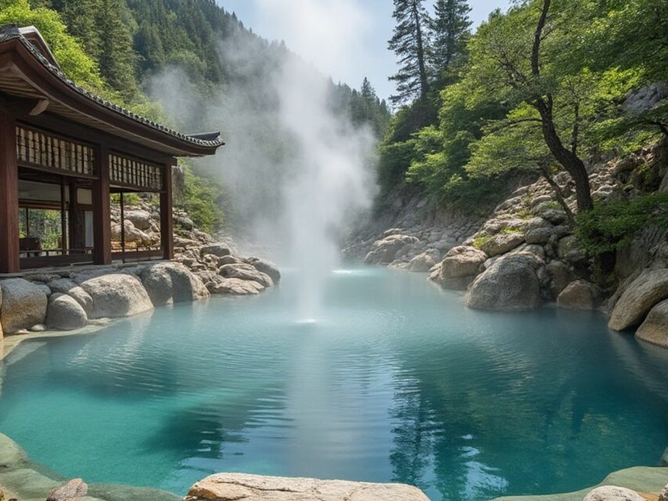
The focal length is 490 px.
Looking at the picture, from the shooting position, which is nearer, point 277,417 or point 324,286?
point 277,417

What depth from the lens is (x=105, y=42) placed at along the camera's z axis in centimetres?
4123

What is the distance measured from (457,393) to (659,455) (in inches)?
79.6

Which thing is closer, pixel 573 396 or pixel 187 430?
pixel 187 430

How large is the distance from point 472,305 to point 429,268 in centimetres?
1132

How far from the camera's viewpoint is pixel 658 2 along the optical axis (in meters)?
8.59

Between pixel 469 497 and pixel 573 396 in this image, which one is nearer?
pixel 469 497

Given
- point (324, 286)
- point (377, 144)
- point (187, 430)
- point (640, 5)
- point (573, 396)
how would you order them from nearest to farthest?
1. point (187, 430)
2. point (573, 396)
3. point (640, 5)
4. point (324, 286)
5. point (377, 144)

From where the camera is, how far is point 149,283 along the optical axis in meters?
12.8

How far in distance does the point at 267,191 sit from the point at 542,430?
52050 mm

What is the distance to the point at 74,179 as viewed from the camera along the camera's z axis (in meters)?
15.3

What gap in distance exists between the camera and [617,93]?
13.1 m

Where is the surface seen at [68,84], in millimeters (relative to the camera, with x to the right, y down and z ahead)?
(-5088, -3182, 9079)

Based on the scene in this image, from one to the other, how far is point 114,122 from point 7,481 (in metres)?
9.83

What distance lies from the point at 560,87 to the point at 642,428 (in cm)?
991

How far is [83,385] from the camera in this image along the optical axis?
232 inches

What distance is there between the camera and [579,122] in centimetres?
1287

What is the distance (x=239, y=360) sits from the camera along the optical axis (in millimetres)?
7213

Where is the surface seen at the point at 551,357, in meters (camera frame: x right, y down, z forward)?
(3.21, 1.59, 7.42)

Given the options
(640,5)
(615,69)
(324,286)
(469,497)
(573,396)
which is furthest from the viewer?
(324,286)

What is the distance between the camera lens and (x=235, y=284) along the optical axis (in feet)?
53.7

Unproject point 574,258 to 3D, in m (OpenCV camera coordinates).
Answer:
(6.29, 0.22, 13.20)

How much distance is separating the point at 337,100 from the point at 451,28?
111 feet
